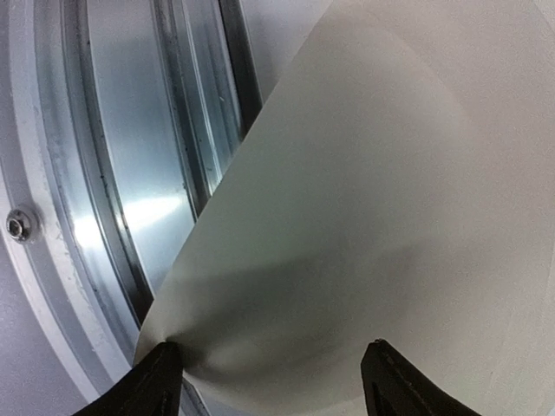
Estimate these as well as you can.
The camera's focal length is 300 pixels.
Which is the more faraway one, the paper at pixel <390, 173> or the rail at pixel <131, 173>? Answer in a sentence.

In terms of distance to the camera, between the paper at pixel <390, 173> and the rail at pixel <131, 173> the larger belongs to the paper.

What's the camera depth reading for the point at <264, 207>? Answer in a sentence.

The point at <264, 207> has a depth from the camera of 3.8 inches.

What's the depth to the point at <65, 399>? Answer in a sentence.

The point at <65, 399> lies at roughly 3.5 inches from the camera.

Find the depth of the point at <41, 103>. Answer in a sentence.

Relative to the camera, the point at <41, 103> sits at a depth of 2.7 inches.

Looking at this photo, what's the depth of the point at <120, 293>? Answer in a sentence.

The z-distance from the camera to the point at <120, 293> is 3.4 inches.

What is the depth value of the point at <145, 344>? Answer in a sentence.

The depth of the point at <145, 344> is 3.6 inches.

